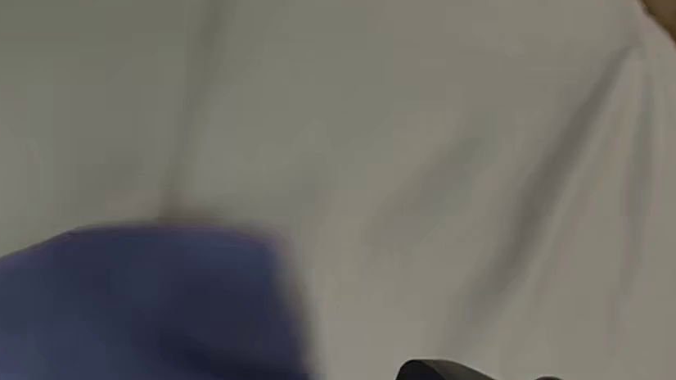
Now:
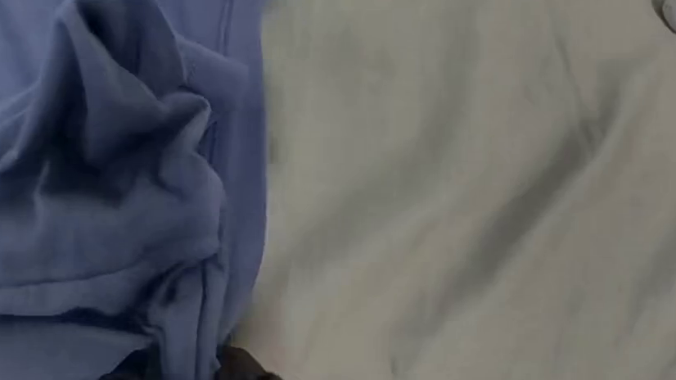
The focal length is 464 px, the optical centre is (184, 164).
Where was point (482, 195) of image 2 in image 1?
out of view
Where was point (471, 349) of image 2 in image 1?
out of view
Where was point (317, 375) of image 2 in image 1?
out of view
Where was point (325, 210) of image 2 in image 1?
out of view
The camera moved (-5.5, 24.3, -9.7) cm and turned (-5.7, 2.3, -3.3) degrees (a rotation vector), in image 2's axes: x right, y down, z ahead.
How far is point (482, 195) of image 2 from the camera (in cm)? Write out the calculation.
In image 1: out of view, so can't triangulate
Depth by eye ≈ 15.8 cm
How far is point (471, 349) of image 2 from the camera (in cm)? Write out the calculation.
In image 1: out of view, so can't triangulate
Depth by eye ≈ 13.4 cm
